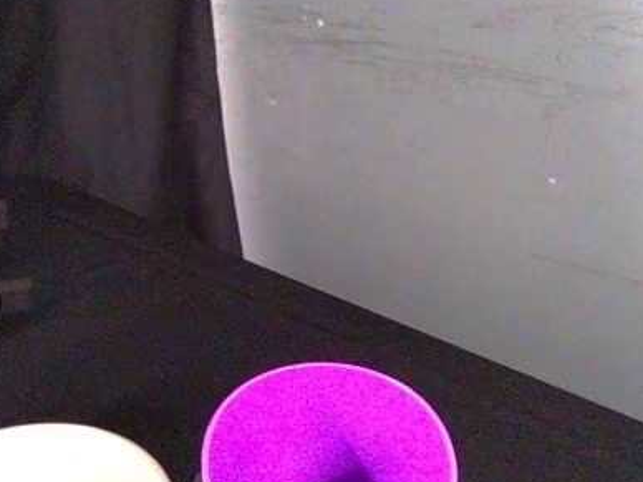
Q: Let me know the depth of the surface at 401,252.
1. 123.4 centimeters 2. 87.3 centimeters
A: 2.
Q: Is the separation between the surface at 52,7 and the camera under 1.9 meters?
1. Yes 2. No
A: 1.
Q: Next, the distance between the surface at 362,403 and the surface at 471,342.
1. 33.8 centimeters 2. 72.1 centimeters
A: 2.
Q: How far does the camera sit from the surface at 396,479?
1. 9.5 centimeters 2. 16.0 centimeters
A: 2.
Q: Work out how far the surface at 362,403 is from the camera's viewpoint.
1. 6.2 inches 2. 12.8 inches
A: 1.
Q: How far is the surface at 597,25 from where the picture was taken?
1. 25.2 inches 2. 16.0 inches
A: 1.
